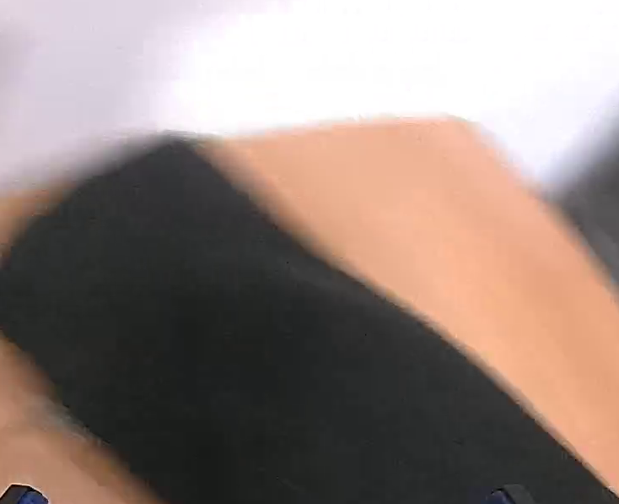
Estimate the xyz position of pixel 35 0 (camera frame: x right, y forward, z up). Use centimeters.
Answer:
(-8.9, 14.5, 9.0)

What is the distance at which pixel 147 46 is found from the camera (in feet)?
0.63

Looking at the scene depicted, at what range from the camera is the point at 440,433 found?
0.560 feet

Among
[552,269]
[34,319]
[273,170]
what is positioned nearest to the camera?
[34,319]

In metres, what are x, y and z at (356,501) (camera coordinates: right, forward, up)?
(0.015, 0.147, -0.076)

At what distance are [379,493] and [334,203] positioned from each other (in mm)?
129

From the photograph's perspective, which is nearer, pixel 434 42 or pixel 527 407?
pixel 527 407

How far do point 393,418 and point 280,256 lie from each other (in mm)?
73

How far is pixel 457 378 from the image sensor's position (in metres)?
0.19

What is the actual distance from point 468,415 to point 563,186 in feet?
2.16

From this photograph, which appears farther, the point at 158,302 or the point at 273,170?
the point at 273,170

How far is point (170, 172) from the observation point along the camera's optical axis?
0.689 feet

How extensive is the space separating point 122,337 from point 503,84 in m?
0.36

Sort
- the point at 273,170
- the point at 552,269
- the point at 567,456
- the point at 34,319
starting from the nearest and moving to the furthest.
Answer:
1. the point at 34,319
2. the point at 567,456
3. the point at 273,170
4. the point at 552,269

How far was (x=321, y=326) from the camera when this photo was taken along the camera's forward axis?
7.17 inches

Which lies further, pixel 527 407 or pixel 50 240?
pixel 527 407

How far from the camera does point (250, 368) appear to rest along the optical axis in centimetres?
16.5

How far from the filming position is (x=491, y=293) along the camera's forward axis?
240 millimetres

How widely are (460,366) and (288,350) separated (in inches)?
2.75

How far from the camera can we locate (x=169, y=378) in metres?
0.15

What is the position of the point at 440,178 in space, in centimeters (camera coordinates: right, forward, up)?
(7.4, 28.6, 4.3)

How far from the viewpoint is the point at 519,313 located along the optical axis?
0.786 feet

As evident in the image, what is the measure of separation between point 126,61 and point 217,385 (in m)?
0.13
